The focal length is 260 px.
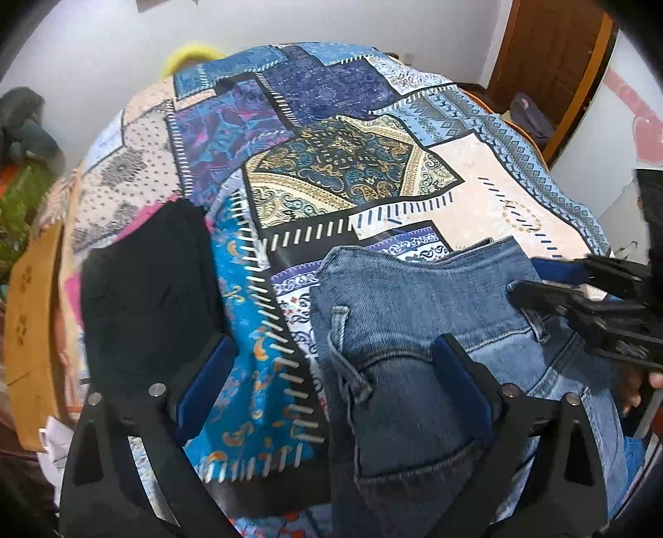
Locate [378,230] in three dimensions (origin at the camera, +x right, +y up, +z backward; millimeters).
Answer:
(42, 34, -231)

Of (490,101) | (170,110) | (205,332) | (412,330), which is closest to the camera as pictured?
(412,330)

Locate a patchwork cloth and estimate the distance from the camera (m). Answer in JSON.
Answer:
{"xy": [340, 165], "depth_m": 0.255}

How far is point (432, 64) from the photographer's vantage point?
1.30m

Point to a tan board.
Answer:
[29, 310]

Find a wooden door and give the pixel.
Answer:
[551,62]

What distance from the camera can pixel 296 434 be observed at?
122 mm

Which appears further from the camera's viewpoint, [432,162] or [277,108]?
[277,108]

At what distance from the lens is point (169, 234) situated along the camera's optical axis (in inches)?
10.09

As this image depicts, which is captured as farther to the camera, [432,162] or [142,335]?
[432,162]

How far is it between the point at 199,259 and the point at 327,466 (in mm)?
197

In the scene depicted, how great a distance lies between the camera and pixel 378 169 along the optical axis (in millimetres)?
266

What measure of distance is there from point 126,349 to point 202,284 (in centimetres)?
13.2

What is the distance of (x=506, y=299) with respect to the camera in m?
0.14

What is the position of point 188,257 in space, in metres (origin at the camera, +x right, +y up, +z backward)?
(-0.139, 0.009, -0.217)

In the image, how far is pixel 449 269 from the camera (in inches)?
6.21

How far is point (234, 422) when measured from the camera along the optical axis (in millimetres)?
119

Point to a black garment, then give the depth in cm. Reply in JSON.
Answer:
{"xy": [145, 289], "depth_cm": 22.8}

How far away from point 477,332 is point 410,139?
0.29 m

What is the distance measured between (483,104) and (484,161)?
0.554 feet

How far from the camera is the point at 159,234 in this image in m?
0.26
